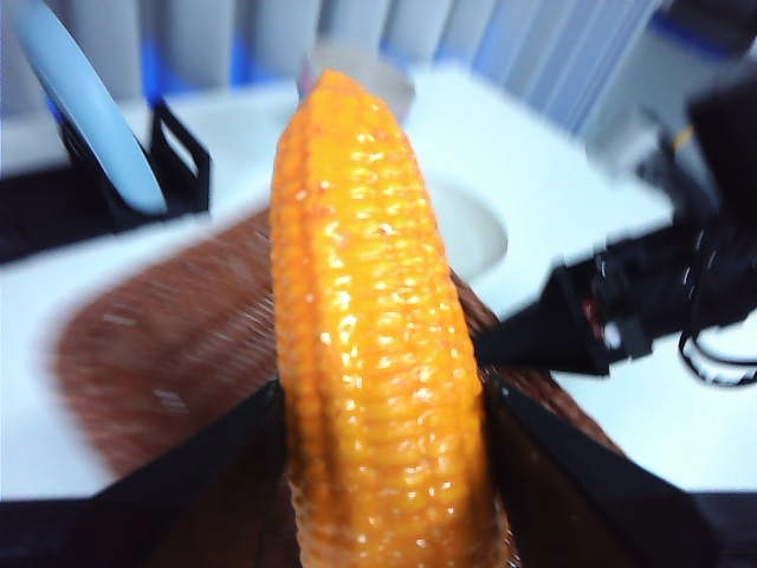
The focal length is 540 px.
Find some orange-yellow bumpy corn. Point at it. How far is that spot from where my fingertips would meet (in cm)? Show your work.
Where the fingertips would meet: pixel (387, 393), depth ≈ 13.3 cm
Orange-yellow bumpy corn: pixel (373, 333), depth ≈ 10.9 cm
Forward = object depth − fingertip depth = 10.9 − 13.3 = -2.4 cm
Right of the fingertips ≈ -0.3 cm
Down from the fingertips ≈ -1.7 cm
Straight-line distance = √(forward² + right² + down²) = √((-2.4)² + (-0.3)² + (-1.7)²) = 3.0 cm
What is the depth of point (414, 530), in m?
0.102
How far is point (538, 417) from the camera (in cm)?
10.5
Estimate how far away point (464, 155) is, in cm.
85.5
